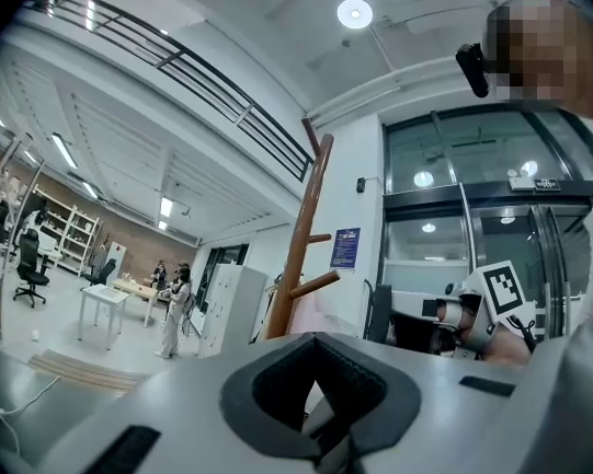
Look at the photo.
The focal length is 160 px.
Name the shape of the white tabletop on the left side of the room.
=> Rectangular.
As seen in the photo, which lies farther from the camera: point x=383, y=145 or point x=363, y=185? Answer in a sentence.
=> As for point x=383, y=145 and point x=363, y=185, the farther away is point x=383, y=145.
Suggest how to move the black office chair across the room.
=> Roll it gently on its casters.
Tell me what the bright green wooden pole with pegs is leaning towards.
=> The wooden pole with pegs is brown, not bright green, and its top tilts to the right towards the glass doors.
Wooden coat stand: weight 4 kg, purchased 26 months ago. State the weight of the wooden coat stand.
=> 4 kg.
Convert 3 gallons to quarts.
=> Three gallons is equal to 12 quarts.
